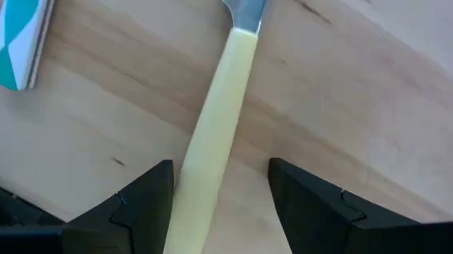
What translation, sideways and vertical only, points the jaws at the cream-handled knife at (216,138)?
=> 0.6 cm to the left and 1.9 cm up to line up with the cream-handled knife at (216,138).
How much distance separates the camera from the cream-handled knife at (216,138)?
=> Looks like 9.4 cm.
